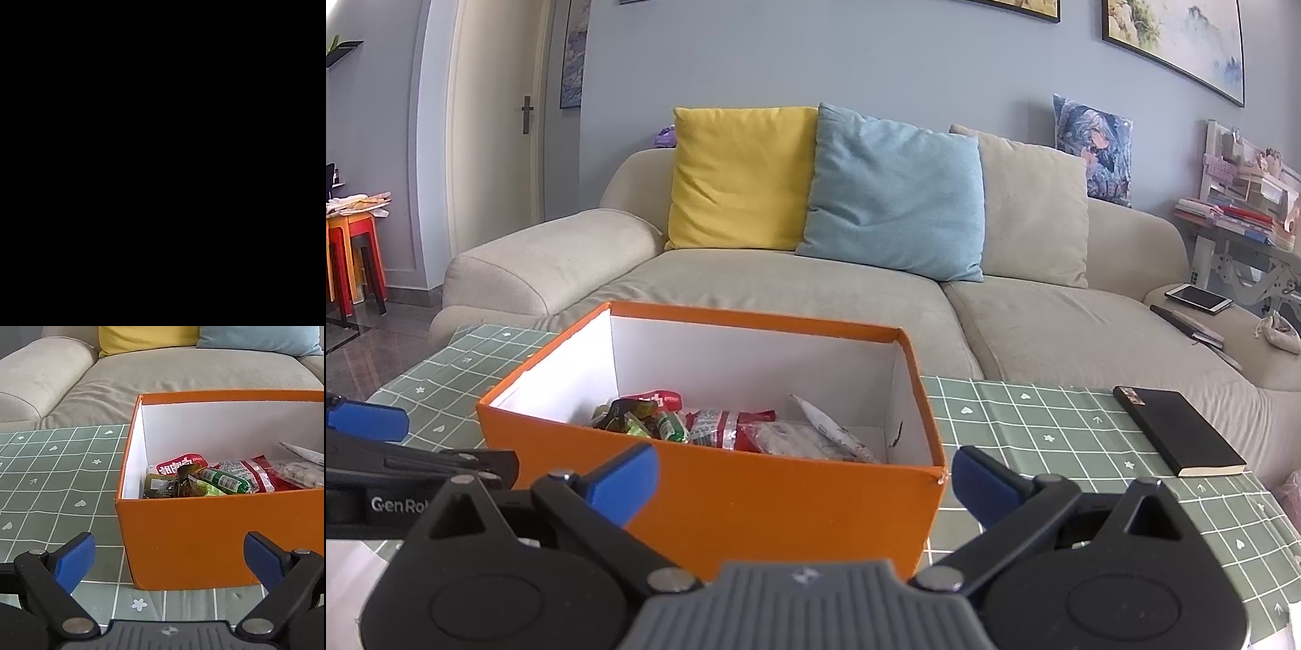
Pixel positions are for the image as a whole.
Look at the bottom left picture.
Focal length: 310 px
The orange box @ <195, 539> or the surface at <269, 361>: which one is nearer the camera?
orange box @ <195, 539>
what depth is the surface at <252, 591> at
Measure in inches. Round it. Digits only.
11
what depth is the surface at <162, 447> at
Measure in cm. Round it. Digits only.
43
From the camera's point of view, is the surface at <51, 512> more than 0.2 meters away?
yes
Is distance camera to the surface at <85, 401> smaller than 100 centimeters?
yes
